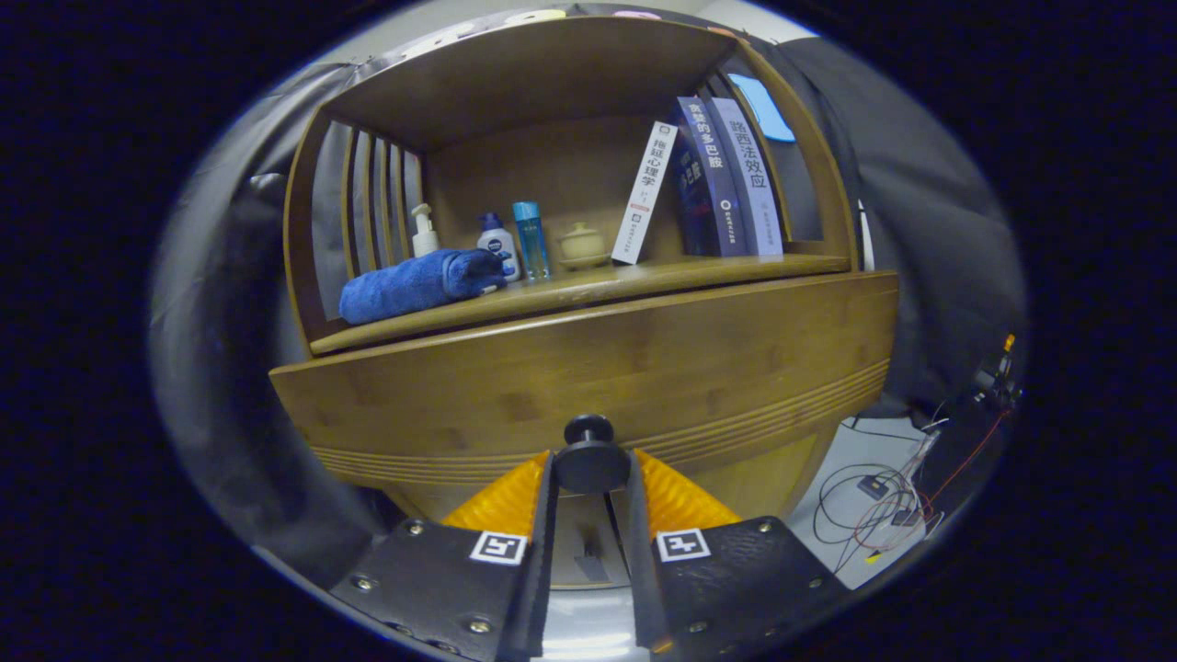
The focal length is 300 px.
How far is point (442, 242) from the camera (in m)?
0.487
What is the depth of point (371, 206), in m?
0.291
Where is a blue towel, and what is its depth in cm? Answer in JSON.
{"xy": [447, 277], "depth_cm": 24.3}
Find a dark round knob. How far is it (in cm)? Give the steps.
Location: (590, 426)
Opposite edges: (564, 429), (611, 427)
Span in pixels = √((611 − 564)² + (429 − 427)²) = 47 px
True span ≈ 2.6 cm
Distance from the camera = focal length × true span ÷ span in pixels = 300 × 2.6 ÷ 47 = 16.6 cm
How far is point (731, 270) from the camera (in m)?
0.198
